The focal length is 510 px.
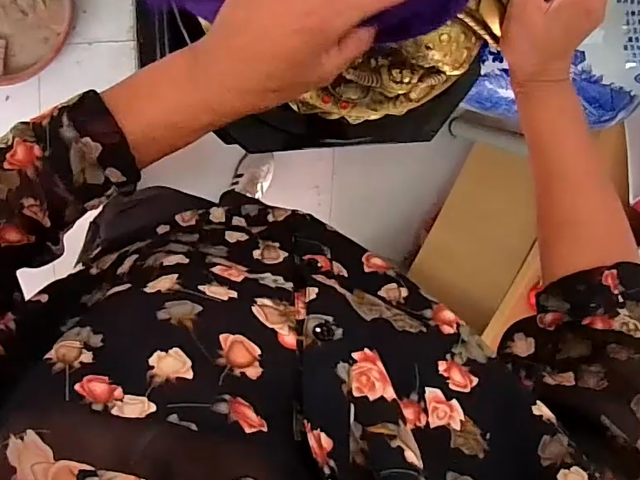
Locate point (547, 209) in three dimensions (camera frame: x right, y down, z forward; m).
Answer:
(0.166, -0.021, 0.346)

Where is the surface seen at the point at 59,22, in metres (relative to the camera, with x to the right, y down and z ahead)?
(-0.614, -0.522, 1.024)

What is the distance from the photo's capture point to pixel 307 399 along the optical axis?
22.4 cm

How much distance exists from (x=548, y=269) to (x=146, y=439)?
0.310 m

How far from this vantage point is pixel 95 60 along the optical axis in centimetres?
118.1

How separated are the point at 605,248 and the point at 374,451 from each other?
0.235 metres

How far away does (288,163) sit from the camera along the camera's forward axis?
4.759 feet

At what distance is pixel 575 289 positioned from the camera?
33.6 centimetres

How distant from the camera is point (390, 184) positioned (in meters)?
1.530

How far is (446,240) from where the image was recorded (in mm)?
1598

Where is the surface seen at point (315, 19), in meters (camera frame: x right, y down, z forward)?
(-0.001, -0.122, 0.265)

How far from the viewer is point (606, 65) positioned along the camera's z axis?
1.884 feet

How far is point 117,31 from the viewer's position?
117.2cm

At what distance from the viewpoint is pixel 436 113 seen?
0.636 metres
